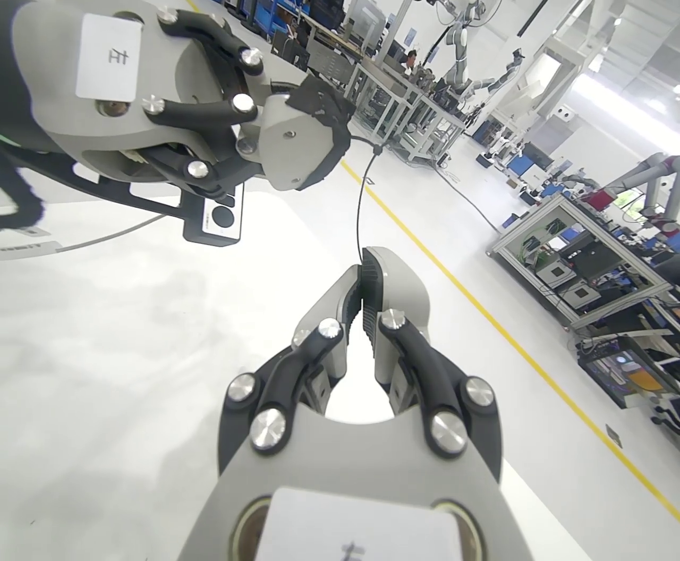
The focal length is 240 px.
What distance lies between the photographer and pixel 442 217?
9.772 ft

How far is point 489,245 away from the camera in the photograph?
10.354 ft

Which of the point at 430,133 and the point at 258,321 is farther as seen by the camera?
the point at 430,133

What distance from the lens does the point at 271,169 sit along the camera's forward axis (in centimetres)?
12.7

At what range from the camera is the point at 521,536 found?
44 mm

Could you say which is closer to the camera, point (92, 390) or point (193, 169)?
point (193, 169)

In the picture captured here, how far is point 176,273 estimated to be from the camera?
32.0 centimetres

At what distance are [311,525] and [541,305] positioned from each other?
3473 millimetres

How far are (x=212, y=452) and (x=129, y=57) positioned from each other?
0.306m

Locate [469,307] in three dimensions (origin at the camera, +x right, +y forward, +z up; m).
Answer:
(0.943, 2.031, -0.389)

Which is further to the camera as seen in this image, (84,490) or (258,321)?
(258,321)

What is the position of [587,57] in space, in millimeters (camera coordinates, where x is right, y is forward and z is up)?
(4140, 4297, 3734)

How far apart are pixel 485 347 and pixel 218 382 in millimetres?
1952

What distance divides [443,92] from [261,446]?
429.0cm

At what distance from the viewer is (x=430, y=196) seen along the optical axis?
3.236 m

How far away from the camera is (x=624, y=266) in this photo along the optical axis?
2437mm

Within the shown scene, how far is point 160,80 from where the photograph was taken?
10.0cm

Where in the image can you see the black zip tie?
[358,213]
